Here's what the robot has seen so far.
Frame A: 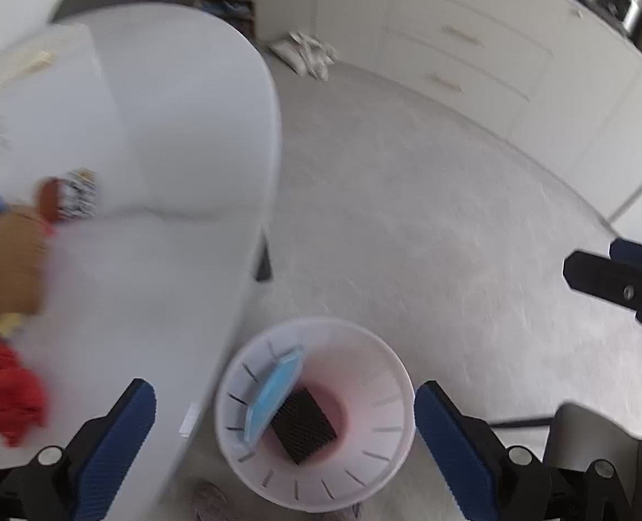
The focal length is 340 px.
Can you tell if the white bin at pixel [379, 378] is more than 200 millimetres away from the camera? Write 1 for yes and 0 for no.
1
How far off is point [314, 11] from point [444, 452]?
about 2034 millimetres
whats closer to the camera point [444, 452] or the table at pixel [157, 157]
point [444, 452]
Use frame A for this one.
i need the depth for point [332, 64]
about 1764 millimetres
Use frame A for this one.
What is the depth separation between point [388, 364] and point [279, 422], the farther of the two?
about 109 millimetres
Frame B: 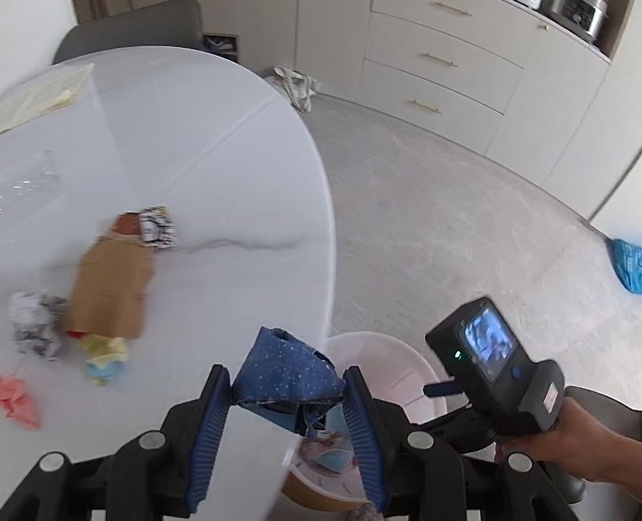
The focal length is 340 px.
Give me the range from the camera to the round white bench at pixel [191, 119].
about 426 millimetres
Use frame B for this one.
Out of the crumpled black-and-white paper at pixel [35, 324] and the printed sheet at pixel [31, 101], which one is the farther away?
the printed sheet
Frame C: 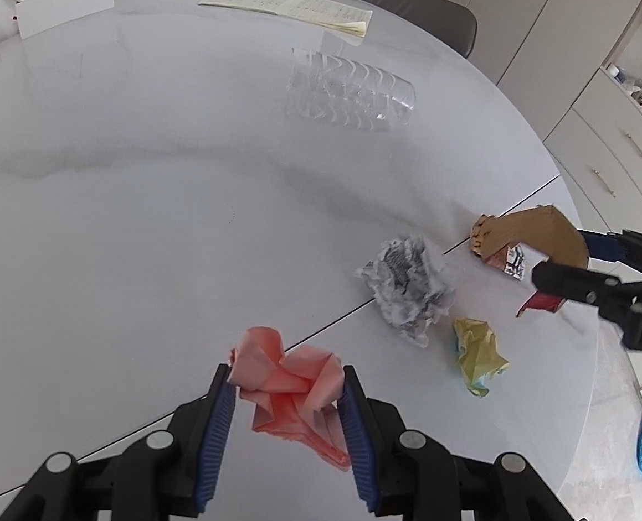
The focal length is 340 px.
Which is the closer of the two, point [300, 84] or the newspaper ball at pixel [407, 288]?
the newspaper ball at pixel [407, 288]
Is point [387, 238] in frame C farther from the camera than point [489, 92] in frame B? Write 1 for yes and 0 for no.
0
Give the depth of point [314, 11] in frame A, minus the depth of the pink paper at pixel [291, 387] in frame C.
1412 millimetres
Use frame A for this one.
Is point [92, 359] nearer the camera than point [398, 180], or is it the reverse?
point [92, 359]
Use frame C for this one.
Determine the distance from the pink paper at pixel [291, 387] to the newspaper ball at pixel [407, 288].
about 112 millimetres
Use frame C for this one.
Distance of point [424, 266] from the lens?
about 198 millimetres
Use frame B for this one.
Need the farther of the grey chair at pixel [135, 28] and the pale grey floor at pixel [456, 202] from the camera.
the pale grey floor
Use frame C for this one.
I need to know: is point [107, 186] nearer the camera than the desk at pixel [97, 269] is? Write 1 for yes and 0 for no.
0
